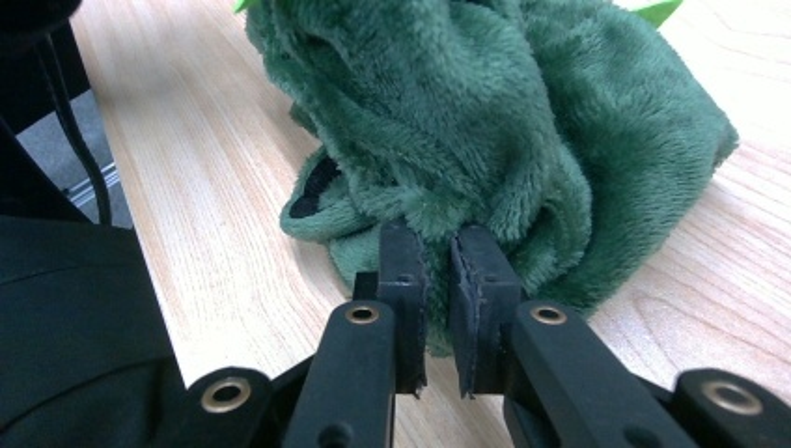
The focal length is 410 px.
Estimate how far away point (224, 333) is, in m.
0.147
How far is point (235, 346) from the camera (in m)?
0.143
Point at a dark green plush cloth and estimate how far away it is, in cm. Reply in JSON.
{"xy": [512, 116], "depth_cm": 7.9}
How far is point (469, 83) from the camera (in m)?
0.077
